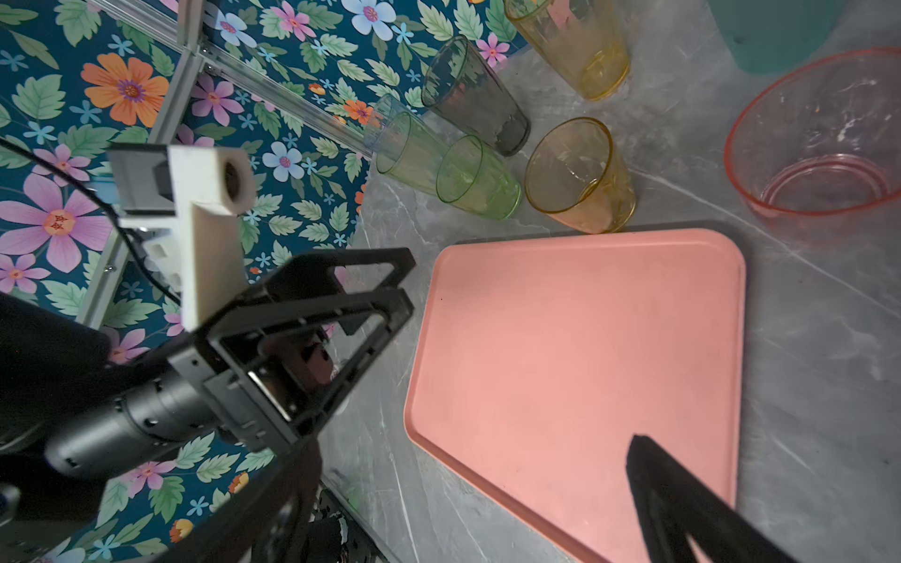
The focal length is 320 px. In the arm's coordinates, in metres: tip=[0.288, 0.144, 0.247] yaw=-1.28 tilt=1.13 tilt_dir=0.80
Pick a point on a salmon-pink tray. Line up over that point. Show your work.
Salmon-pink tray: at (580, 338)
Going straight down, the gripper lands at: (682, 437)
Gap right in the picture ≈ -0.068 m
Gap up in the picture ≈ 0.083 m
Picture right, in the arm's axes = (cos(yaw), sin(yaw)) = (cos(-1.28), sin(-1.28)) = (0.287, -0.958)
Picture up, in the arm's axes = (-sin(yaw), cos(yaw)) = (0.958, 0.287)
Move = gap right × picture right + gap up × picture up = -0.068 × (0.287, -0.958) + 0.083 × (0.958, 0.287) = (0.060, 0.089) m
New position = tip + move = (0.288, 0.144) + (0.060, 0.089) = (0.348, 0.233) m
Distance to move = √(0.060² + 0.089²) = 0.107 m
Lined up already (within 0.02 m)? 0.107 ≥ 0.02, so no
